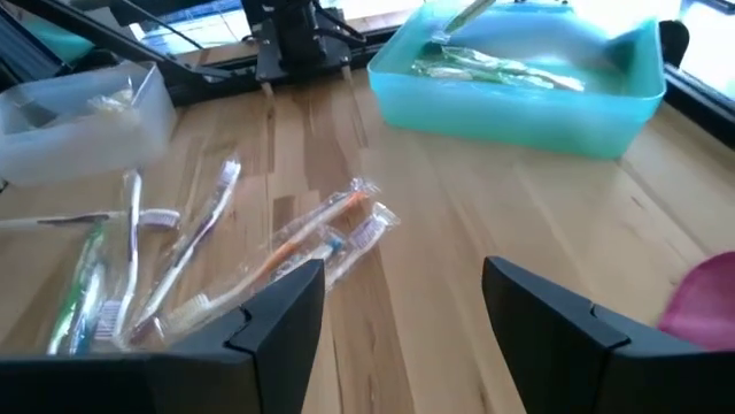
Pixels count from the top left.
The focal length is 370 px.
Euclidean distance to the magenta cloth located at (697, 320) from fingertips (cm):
22.9
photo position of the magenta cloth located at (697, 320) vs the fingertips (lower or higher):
lower
